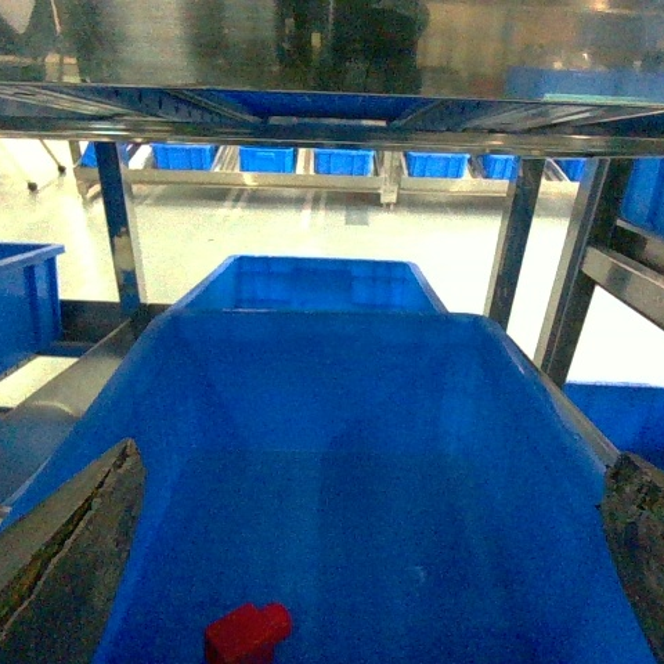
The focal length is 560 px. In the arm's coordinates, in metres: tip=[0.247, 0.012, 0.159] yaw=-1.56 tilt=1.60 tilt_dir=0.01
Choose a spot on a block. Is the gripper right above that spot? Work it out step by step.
Block: at (248, 632)
Where the gripper would land: below the image
Offset right in the image ~ -0.054 m
Offset up in the image ~ 0.156 m
Image right, in the arm's axes = (cos(yaw), sin(yaw)) = (cos(-1.56), sin(-1.56)) = (0.011, -1.000)
Image up, in the arm's axes = (-sin(yaw), cos(yaw)) = (1.000, 0.011)
Move = offset right * image right + offset up * image up = -0.054 * (0.011, -1.000) + 0.156 * (1.000, 0.011) = (0.155, 0.056) m
New position = tip + move = (0.247, 0.012) + (0.155, 0.056) = (0.402, 0.068) m
Length of the move = sqrt(0.155**2 + 0.056**2) = 0.165 m
Lined up (within 0.02 m)? 0.165 >= 0.02, so no
